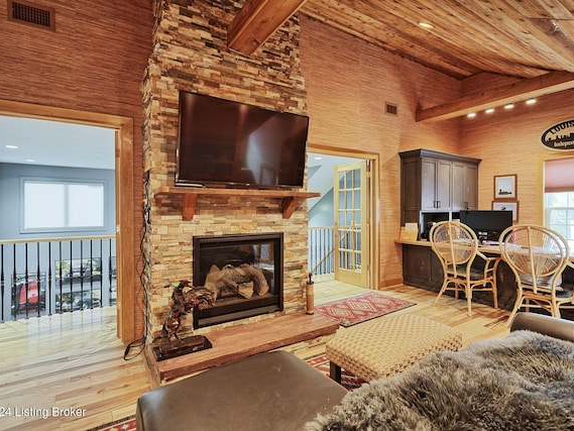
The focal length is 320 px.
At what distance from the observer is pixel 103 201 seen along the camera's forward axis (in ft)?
27.9

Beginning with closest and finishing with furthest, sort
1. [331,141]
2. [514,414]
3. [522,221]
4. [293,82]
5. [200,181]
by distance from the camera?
[514,414] < [200,181] < [293,82] < [331,141] < [522,221]

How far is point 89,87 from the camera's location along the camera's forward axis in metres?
2.76

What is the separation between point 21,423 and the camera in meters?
1.93

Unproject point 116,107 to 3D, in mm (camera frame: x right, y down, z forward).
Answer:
(-1518, -964, 2880)

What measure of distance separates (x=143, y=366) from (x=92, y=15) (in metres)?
2.96

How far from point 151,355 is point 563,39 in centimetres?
425

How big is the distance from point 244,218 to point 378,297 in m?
2.38

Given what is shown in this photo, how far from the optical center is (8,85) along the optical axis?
2504mm

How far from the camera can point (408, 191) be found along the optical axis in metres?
4.93

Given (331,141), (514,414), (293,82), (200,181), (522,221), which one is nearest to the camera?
(514,414)

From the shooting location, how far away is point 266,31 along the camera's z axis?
8.69 ft

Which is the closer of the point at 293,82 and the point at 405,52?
the point at 293,82

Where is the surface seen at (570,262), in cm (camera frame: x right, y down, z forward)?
(279, 47, 302)

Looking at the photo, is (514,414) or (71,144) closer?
(514,414)

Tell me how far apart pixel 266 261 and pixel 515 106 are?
4.94m

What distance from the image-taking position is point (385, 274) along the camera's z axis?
484 centimetres

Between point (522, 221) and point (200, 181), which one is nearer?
point (200, 181)

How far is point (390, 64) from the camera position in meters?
4.85

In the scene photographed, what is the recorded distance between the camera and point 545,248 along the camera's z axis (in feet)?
9.65

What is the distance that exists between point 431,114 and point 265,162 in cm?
337

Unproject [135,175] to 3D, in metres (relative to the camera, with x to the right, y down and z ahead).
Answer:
(-1.40, -0.37, 2.98)

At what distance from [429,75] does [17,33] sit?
540 cm
